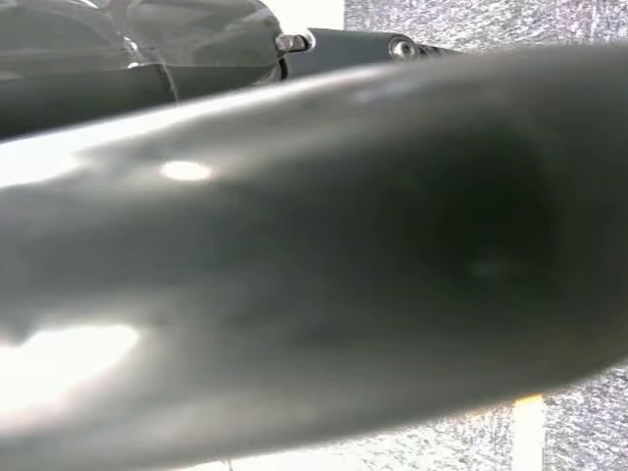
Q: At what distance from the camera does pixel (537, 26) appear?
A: Estimated at 0.673 metres.
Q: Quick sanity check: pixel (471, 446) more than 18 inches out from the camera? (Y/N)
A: Y
